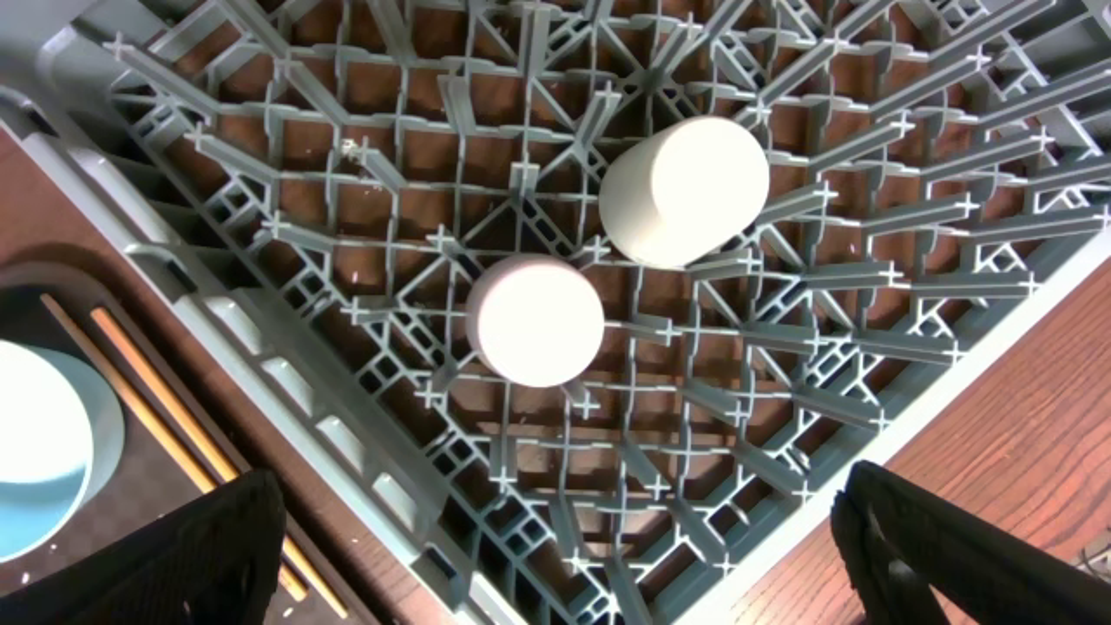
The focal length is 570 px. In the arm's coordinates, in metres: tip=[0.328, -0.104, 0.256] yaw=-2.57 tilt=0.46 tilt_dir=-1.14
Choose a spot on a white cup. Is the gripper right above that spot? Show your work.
White cup: at (684, 184)
Spot straight below the gripper: (522, 378)
Offset right in the image ≈ 0.071 m
Offset up in the image ≈ 0.098 m
Image right, in the arm's axes = (cos(yaw), sin(yaw)) = (cos(-2.57), sin(-2.57)) = (-0.841, -0.541)
Image up, in the arm's axes = (-sin(yaw), cos(yaw)) = (0.541, -0.841)
Move = offset right × image right + offset up × image up = 0.071 × (-0.841, -0.541) + 0.098 × (0.541, -0.841) = (-0.007, -0.121) m
Goal = tip + move = (0.328, -0.104) + (-0.007, -0.121) = (0.321, -0.225) m
Length of the move = √((-0.007)² + (-0.121)²) = 0.121 m
Lined up (within 0.02 m)? 0.121 ≥ 0.02, so no
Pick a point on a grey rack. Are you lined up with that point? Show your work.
Grey rack: at (110, 113)
Spot straight below the gripper: (522, 378)
Offset right in the image ≈ -0.239 m
Offset up in the image ≈ 0.154 m
Image right, in the arm's axes = (cos(yaw), sin(yaw)) = (cos(-2.57), sin(-2.57)) = (-0.841, -0.541)
Image up, in the arm's axes = (-sin(yaw), cos(yaw)) = (0.541, -0.841)
Move = offset right × image right + offset up × image up = -0.239 × (-0.841, -0.541) + 0.154 × (0.541, -0.841) = (0.284, 0.000) m
Goal = tip + move = (0.328, -0.104) + (0.284, 0.000) = (0.612, -0.104) m
Length of the move = √(0.284² + 0.000²) = 0.284 m
Lined up (within 0.02 m)? 0.284 ≥ 0.02, so no
